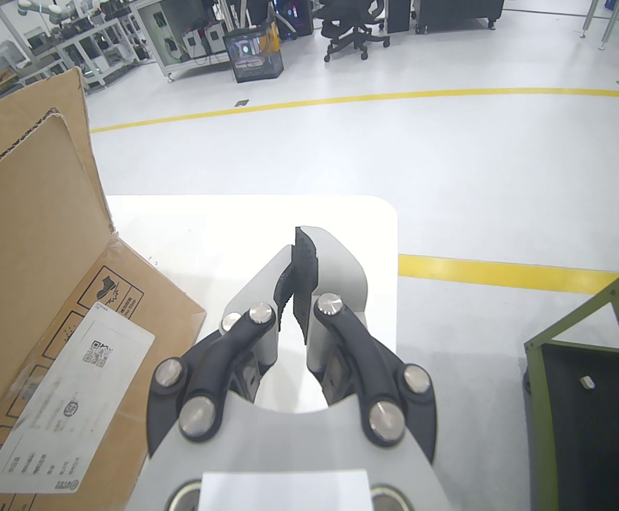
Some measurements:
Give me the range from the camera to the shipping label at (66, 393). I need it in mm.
161
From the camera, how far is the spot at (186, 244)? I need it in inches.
16
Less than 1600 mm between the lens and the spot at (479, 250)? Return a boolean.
true
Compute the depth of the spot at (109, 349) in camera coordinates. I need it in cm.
19
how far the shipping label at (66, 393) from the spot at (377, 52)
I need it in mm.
3182
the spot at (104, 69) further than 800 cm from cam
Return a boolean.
false
